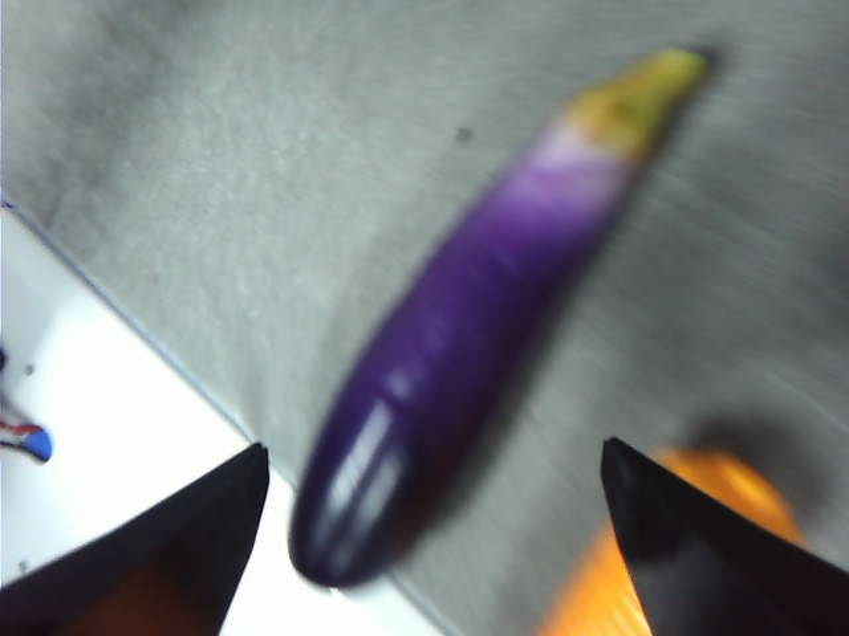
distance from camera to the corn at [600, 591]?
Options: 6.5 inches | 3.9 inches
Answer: 6.5 inches
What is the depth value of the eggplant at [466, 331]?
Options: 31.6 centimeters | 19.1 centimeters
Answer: 19.1 centimeters
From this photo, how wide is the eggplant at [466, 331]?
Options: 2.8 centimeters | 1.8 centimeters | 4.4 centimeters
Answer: 4.4 centimeters
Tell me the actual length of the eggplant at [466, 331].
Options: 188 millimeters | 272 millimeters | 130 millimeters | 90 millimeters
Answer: 188 millimeters
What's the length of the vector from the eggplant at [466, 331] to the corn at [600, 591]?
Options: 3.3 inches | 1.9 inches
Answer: 3.3 inches
